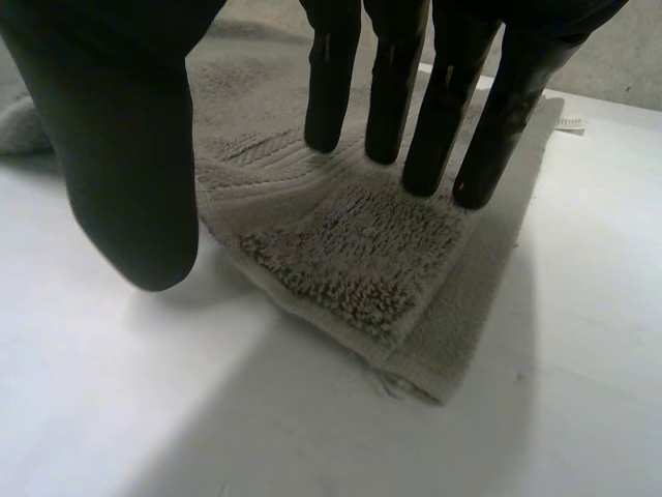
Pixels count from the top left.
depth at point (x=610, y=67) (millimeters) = 501
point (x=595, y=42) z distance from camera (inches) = 19.6
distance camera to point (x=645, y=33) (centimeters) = 47.4
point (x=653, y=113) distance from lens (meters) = 0.485
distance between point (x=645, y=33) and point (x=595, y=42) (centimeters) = 4.9
